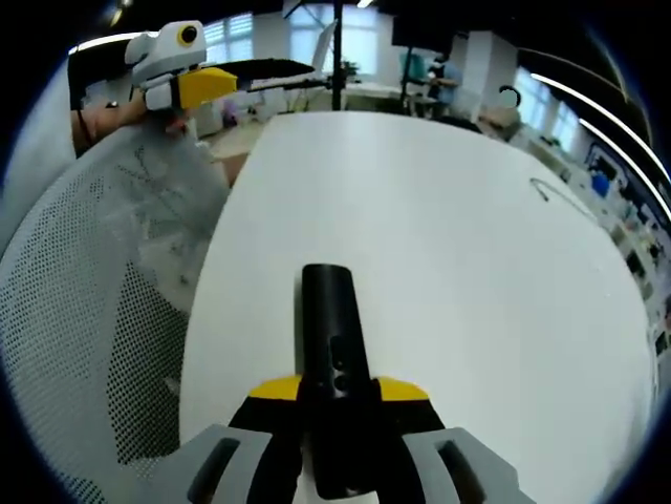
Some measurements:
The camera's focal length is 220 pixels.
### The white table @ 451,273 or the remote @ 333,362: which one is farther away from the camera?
Between the white table @ 451,273 and the remote @ 333,362, the one lying at greater depth is the white table.

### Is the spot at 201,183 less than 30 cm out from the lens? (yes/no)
Yes.

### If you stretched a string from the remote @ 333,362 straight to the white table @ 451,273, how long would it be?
In the real scene, the remote @ 333,362 and the white table @ 451,273 are separated by 13.5 cm, point to point.

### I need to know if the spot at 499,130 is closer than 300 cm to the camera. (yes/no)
Yes.

